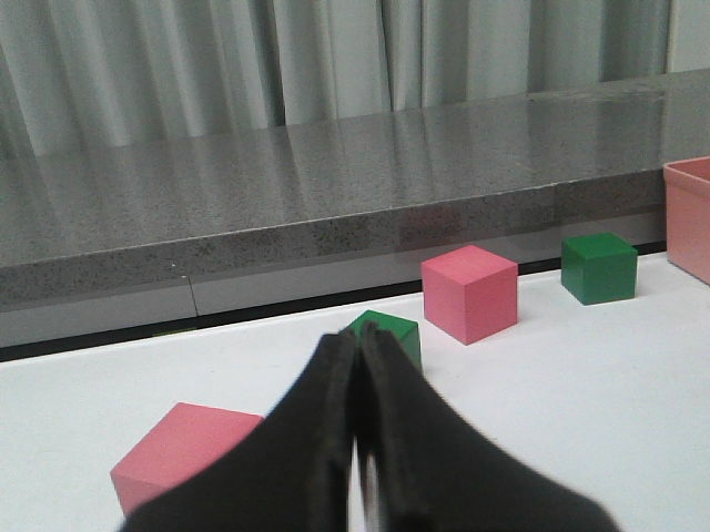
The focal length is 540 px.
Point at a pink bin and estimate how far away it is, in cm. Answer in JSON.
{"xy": [686, 177], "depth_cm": 50.3}
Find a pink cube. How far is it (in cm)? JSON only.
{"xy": [469, 283], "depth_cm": 44.9}
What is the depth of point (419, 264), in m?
0.562
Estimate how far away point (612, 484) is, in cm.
32.2
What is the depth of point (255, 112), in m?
1.099
